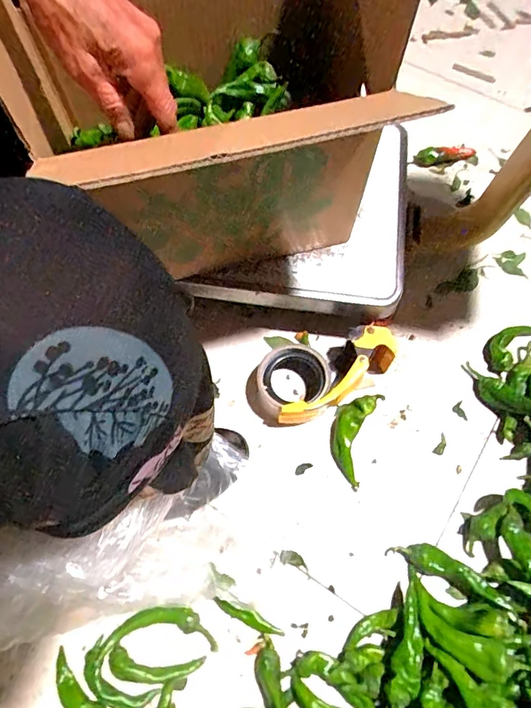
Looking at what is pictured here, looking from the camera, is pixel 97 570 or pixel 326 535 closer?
pixel 97 570

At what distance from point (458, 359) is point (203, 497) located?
0.379 metres

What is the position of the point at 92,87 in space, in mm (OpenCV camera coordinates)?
(-127, -195, 343)

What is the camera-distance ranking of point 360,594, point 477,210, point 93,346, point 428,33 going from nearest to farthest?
point 93,346 < point 360,594 < point 477,210 < point 428,33

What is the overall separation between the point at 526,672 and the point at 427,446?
0.238 meters

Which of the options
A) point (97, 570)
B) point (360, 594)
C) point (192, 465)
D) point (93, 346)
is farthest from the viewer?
point (360, 594)

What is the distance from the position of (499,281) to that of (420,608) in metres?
0.453

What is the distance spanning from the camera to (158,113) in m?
0.362

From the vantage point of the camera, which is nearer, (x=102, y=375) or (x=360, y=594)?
(x=102, y=375)

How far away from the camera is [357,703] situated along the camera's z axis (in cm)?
47.2

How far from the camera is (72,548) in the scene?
38.8 centimetres

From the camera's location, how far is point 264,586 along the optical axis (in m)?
0.513

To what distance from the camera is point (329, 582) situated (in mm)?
520

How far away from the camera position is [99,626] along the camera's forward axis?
49.7 centimetres

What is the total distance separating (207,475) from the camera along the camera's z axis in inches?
19.41

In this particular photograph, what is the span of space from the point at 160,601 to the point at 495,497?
0.397 metres

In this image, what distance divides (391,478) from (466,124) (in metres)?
0.785

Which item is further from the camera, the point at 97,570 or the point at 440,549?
the point at 440,549

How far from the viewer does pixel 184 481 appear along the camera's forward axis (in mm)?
370

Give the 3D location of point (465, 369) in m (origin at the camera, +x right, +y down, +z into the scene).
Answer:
(0.266, 0.021, 0.624)

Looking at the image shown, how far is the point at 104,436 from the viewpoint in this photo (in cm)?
16.7

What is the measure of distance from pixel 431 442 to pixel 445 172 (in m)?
0.457

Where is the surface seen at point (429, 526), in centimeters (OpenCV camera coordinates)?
(19.2, 20.2, 54.7)
